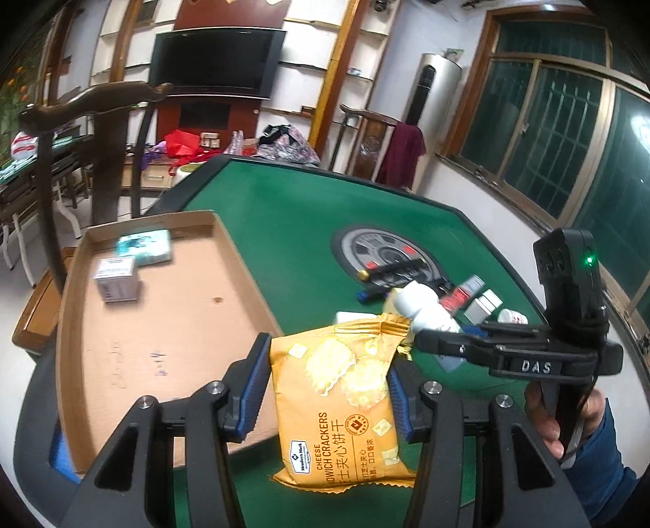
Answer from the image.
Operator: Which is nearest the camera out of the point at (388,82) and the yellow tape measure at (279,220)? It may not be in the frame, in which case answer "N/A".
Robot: N/A
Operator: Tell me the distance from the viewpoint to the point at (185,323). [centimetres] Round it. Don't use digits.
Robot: Twenty-two centimetres
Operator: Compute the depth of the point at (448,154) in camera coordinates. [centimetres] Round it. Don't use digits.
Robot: One hundred eighty-nine centimetres
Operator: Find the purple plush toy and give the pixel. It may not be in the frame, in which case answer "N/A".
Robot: N/A
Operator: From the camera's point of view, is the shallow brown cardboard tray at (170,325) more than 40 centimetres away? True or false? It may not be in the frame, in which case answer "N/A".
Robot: False
